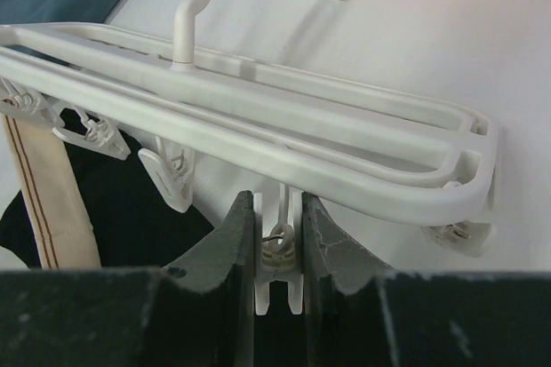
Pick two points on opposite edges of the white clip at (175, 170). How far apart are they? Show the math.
Actual size ≈ 2.5 cm
Edge pixels: (154, 184), (194, 160)
Size in pixels = √((194 - 154)² + (184 - 160)²) = 47 px
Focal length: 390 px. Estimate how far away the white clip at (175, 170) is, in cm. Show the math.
Distance from the camera = focal length · actual size / size in pixels = 390 · 2.5 / 47 = 20.7 cm
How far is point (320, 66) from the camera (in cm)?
29.1
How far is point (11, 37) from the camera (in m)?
0.261
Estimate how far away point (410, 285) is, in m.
0.033
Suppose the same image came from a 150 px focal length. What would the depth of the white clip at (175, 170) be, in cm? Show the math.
Distance from the camera = focal length · actual size / size in pixels = 150 · 2.5 / 47 = 8.0 cm
